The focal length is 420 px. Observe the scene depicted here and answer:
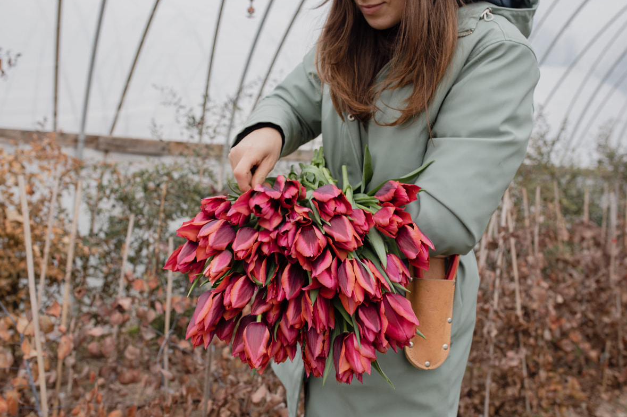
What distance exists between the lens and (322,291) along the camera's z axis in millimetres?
603

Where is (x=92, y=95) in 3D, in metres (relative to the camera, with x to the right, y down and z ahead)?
(-2.57, -1.31, 4.85)

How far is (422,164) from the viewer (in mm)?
827

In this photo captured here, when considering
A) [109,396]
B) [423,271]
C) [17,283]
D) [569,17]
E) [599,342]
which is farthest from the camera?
[569,17]

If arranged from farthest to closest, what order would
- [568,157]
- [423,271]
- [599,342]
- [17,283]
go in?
[568,157]
[599,342]
[17,283]
[423,271]

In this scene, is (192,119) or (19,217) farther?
(192,119)

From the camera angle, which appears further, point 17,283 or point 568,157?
point 568,157

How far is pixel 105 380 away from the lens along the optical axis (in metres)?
1.75

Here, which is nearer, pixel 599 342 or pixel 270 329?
pixel 270 329

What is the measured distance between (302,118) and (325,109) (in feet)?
0.27

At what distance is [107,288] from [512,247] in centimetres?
258

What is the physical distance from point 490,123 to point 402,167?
0.18 metres

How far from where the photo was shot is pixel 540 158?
4.24 meters

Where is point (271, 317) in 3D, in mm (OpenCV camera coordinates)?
(-63, 163, 621)

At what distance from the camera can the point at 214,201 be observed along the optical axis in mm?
664

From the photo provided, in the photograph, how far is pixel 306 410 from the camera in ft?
3.18

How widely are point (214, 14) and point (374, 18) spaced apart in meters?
4.67

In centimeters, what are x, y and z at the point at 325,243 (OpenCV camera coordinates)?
(2, 5, 59)

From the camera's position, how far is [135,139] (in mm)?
5031

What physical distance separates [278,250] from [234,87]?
17.2 feet

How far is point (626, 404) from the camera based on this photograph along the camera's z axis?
2874 millimetres

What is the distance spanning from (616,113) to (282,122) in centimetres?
964

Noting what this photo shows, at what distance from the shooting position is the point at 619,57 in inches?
280
